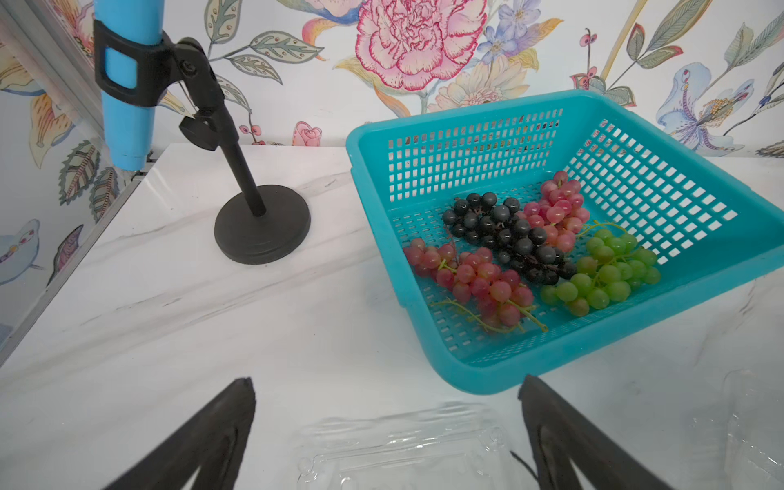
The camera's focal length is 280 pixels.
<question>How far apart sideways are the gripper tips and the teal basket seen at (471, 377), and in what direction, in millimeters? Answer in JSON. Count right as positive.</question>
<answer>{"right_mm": 47}</answer>
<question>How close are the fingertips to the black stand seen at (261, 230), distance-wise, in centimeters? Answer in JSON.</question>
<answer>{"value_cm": 27}</answer>
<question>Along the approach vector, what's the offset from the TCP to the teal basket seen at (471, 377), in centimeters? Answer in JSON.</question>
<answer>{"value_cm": 4}</answer>
